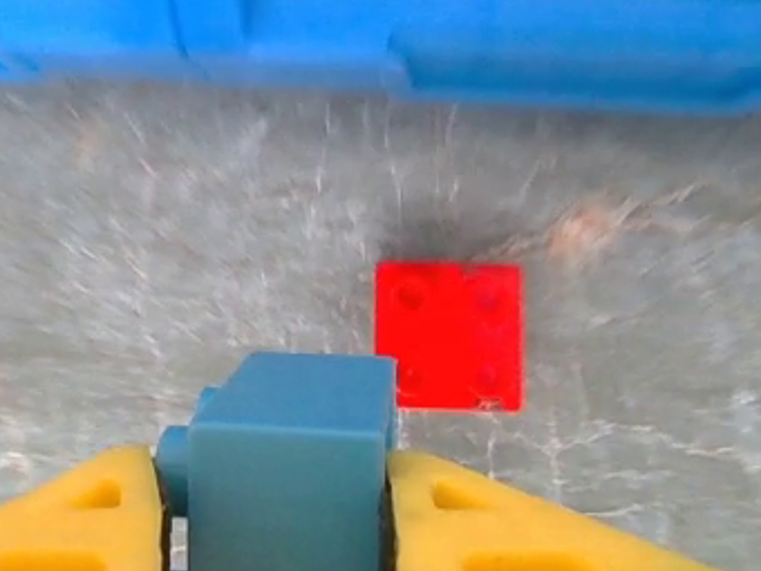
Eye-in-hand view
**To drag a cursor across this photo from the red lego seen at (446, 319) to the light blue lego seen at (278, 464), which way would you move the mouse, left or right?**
left

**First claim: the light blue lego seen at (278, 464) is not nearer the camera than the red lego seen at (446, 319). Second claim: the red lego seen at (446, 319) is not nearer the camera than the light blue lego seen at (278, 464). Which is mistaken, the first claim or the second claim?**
the first claim

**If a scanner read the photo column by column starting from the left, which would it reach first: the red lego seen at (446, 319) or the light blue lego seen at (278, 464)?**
the light blue lego

